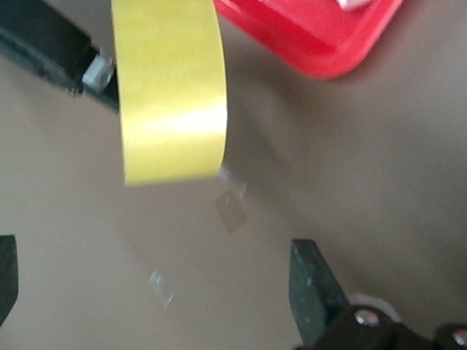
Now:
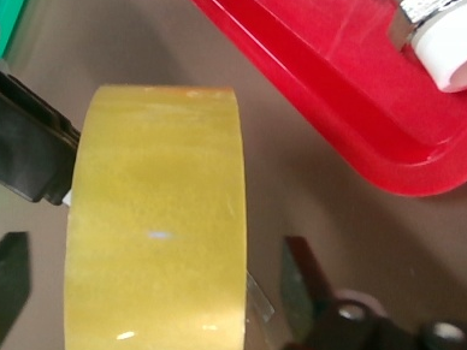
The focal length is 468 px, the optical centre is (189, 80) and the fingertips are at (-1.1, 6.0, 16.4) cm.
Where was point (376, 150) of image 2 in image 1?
[304, 51]
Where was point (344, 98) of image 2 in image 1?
[281, 22]
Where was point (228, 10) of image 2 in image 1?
out of view
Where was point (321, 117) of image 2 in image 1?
[266, 36]
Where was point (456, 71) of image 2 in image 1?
out of view
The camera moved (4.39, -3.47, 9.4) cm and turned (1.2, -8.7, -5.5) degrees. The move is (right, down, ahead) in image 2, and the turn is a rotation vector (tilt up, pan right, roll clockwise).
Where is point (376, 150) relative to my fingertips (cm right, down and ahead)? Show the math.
In image 1: (304, 51)
Lens distortion: small
Without the rotation = (304, 51) rotated by (-1.2, 8.7, 5.5) degrees = (385, 75)
Shift in y = 75 - 150 = -75 px
Pixels from centre = 75 - 80 = -5 px
Depth = (focal length * move down - pixels from centre * move ahead) / shift = (468 * (-3.47) - (-5) * 9.4) / (-75) = (-1623.96 - (-47)) / (-75) = -1576.96 / (-75) = 21.0 cm
Right of the camera = (x - centre x) * depth / focal length = (376 - 189) * 21.0 / 468 = 8.4 cm
Down from the camera = (y - centre y) * depth / focal length = (150 - 80) * 21.0 / 468 = 3.1 cm
From the fingertips = (right, down, depth) - fingertips = (8.4, 3.1, 21.0) - (-1.1, 6.0, 16.4) = (9.5, -2.9, 4.6) cm
Between the fingers? no
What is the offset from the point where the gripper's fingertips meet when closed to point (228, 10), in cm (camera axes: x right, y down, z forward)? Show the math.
In image 1: out of view, so can't triangulate
Depth by eye ~ 30.9 cm
Right of the camera = (x - centre x) * depth / focal length = (228 - 189) * 30.9 / 468 = 2.6 cm
Down from the camera = (y - centre y) * depth / focal length = (10 - 80) * 30.9 / 468 = -4.6 cm
From the fingertips = (right, down, depth) - fingertips = (2.6, -4.6, 30.9) - (-1.1, 6.0, 16.4) = (3.7, -10.6, 14.5) cm
Between the fingers? no
